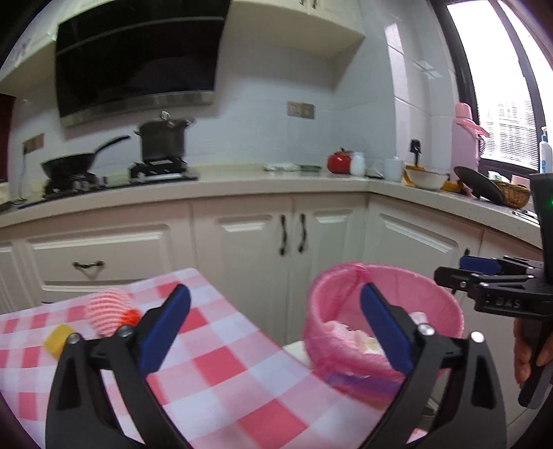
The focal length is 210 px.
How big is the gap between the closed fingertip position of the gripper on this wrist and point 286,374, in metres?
0.177

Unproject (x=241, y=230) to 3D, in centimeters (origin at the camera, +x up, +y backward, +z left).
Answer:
(-0.9, -60.1, 9.7)

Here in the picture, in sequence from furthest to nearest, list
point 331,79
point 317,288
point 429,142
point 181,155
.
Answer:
1. point 331,79
2. point 429,142
3. point 181,155
4. point 317,288

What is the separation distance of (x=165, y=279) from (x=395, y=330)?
1.541 ft

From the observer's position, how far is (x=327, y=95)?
1132 mm

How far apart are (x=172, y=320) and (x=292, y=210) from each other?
0.565 meters

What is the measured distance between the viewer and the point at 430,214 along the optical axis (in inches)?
18.65

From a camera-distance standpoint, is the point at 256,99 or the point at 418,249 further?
the point at 256,99

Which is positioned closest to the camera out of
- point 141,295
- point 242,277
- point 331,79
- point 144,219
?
point 141,295

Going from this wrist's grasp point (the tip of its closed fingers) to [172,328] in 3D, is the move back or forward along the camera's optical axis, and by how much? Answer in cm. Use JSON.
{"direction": "back", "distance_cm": 4.2}

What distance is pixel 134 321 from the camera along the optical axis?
0.247 m

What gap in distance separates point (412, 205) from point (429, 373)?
0.615 m

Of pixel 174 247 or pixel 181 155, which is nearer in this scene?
pixel 174 247

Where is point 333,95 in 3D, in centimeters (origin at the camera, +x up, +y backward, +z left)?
(84.5, -114.0, -36.6)

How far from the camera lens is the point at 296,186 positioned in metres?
0.593

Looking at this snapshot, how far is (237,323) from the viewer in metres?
0.317

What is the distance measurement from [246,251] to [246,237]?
4.3 centimetres

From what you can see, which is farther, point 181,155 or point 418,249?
point 181,155

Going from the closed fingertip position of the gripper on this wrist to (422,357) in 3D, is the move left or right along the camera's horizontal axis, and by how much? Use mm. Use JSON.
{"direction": "right", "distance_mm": 52}

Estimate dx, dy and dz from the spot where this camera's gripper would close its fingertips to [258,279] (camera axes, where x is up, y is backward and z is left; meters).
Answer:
(-0.134, -0.538, 0.055)

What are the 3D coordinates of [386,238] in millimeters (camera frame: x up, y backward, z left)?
(-39, -651, -375)

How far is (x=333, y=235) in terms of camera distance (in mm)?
715

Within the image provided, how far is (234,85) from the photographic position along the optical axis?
3.119 feet

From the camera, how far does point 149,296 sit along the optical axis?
0.359 metres

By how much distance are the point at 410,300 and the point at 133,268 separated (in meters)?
0.697

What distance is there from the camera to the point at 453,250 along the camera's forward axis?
1.337 feet

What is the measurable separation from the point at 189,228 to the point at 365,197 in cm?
59.6
